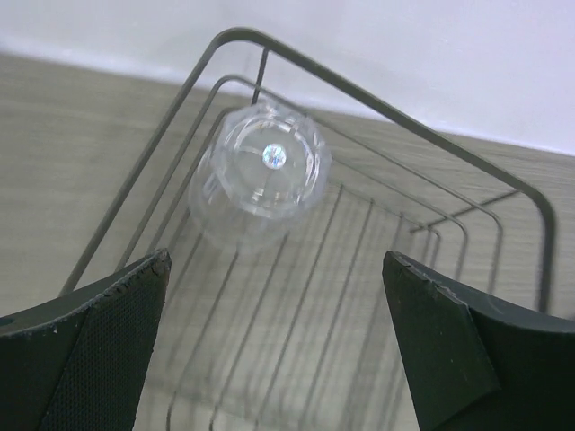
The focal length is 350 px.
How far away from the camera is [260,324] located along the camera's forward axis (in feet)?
0.901

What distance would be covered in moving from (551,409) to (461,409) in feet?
0.093

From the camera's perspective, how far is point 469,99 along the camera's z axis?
33.3 cm

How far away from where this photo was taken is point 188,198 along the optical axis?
283 millimetres

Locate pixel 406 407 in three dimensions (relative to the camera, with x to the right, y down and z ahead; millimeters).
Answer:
(99, 160, 294)

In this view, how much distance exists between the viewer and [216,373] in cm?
25.9

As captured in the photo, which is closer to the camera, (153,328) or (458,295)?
(458,295)

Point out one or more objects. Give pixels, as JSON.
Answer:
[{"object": "clear glass", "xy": [265, 171]}]

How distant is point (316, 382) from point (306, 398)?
0.014 m

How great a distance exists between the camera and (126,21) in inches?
10.08

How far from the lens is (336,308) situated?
297mm

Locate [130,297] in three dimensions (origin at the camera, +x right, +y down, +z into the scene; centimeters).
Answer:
(-4.9, 2.5, 11.0)

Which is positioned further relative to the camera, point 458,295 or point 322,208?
point 322,208

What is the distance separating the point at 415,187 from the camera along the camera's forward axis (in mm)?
348

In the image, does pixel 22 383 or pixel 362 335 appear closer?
pixel 22 383

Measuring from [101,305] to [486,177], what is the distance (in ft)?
1.286

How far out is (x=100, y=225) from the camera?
10.26 inches

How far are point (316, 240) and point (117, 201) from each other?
16.2 centimetres
